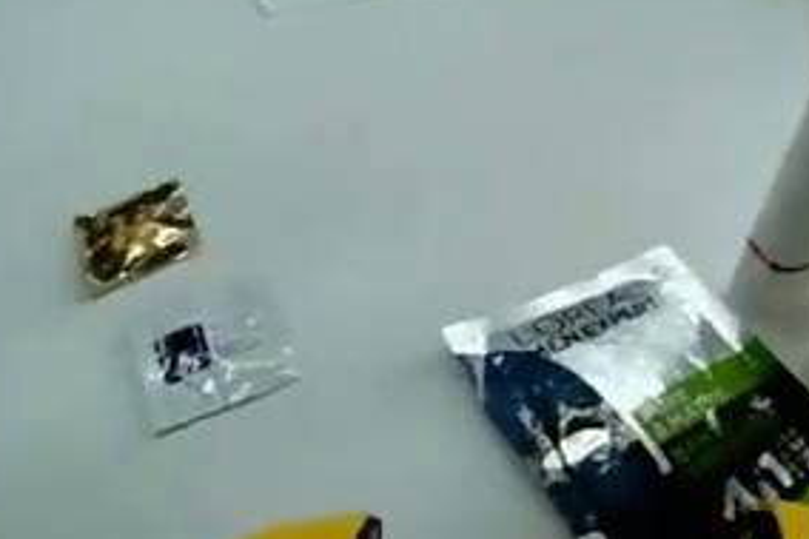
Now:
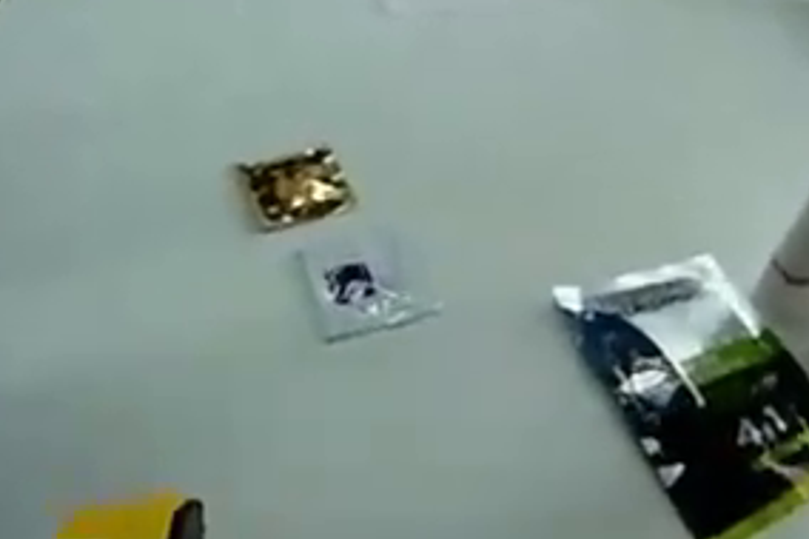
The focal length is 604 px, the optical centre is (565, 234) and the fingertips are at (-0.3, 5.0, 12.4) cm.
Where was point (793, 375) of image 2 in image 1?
[796, 396]
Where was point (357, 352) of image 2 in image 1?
[187, 447]
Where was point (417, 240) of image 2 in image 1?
[270, 284]
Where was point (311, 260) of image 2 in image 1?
[141, 328]
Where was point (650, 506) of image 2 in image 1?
out of view
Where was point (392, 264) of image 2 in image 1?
[236, 321]
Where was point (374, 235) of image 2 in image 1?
[218, 284]
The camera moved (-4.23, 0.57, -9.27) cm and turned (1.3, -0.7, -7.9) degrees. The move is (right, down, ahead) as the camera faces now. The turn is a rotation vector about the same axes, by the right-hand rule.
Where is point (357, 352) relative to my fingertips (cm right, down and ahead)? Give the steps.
Same point in image 1: (187, 447)
Lens distortion: too large to triangulate
Estimated depth ≈ 26.5 cm
Right of the camera ≈ -9.6 cm
Down from the camera ≈ 5.4 cm
From the fingertips = (right, down, depth) - fingertips = (-9.6, 5.4, 26.5) - (-0.3, 5.0, 12.4) = (-9.3, 0.4, 14.1) cm
Between the fingers? no
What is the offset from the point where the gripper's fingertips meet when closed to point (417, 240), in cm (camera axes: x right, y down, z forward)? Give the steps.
Same point in image 1: (270, 284)
Lens distortion: too large to triangulate
Estimated depth ≈ 32.8 cm
Right of the camera ≈ -8.2 cm
Down from the camera ≈ 0.3 cm
From the fingertips = (right, down, depth) - fingertips = (-8.2, 0.3, 32.8) - (-0.3, 5.0, 12.4) = (-7.9, -4.7, 20.4) cm
Between the fingers? no
